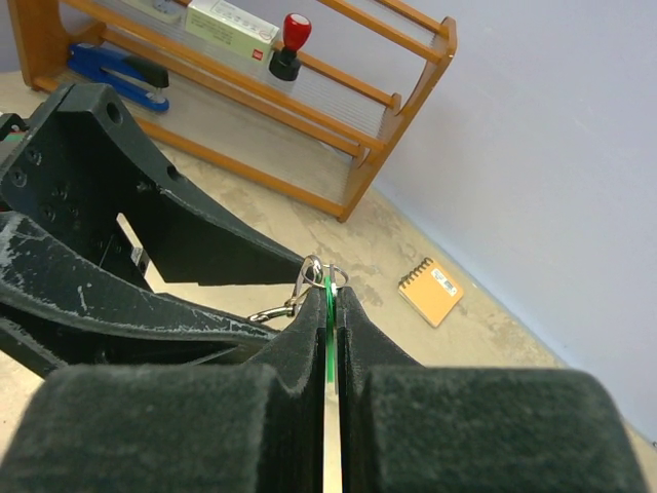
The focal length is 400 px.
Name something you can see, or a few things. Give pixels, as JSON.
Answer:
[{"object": "green key", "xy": [329, 319]}]

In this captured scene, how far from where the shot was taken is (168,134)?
58.7 cm

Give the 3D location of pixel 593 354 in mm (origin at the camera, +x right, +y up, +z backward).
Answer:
(432, -172, -667)

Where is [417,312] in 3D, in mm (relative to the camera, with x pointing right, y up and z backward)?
(124, -92, -610)

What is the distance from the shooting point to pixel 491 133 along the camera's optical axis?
608 mm

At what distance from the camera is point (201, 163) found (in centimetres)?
61.1

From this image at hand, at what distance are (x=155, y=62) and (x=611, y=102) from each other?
0.658 metres

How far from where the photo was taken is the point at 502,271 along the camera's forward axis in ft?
2.296

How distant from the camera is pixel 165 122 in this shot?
2.062 feet

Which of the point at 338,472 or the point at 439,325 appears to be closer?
the point at 338,472

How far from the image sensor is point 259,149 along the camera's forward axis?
2.226ft

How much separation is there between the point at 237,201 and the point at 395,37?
1.017 feet

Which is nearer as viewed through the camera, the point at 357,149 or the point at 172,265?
the point at 172,265

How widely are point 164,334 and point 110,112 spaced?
0.085m

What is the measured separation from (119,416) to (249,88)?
1.745ft

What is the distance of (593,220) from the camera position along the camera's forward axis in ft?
1.889

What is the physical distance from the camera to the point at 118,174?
0.502 ft

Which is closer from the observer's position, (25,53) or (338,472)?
(338,472)
